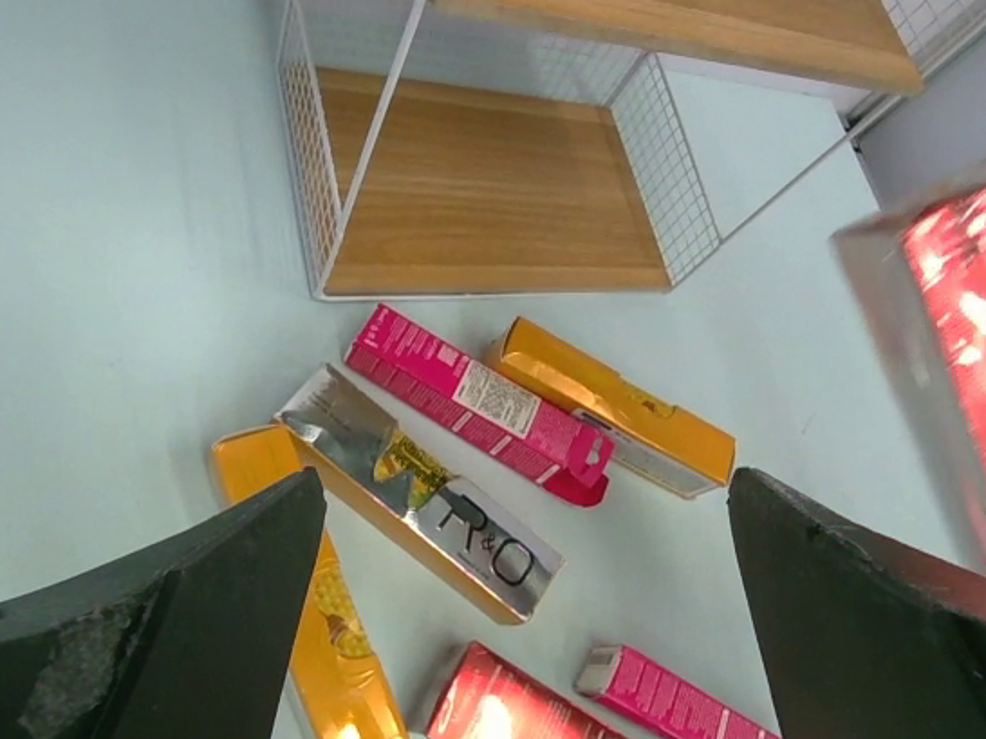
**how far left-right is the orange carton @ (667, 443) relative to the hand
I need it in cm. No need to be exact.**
Right 10 cm.

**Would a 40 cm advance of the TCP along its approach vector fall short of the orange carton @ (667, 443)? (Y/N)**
N.

